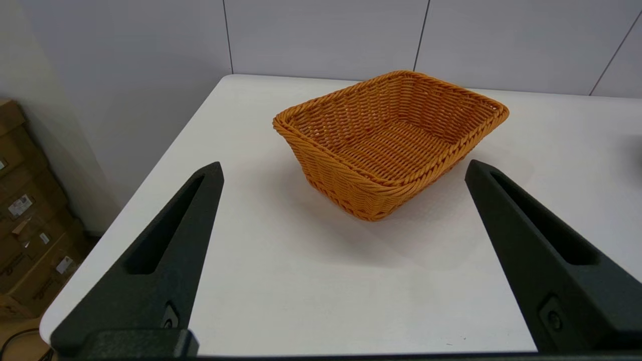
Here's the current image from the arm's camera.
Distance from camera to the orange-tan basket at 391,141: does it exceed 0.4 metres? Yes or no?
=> Yes
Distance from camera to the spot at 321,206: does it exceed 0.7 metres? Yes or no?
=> No
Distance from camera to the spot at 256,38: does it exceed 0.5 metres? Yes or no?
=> Yes
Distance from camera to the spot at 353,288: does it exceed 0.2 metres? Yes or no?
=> Yes
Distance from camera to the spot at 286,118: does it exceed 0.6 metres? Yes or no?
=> No
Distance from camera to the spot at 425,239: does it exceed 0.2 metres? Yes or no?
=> Yes
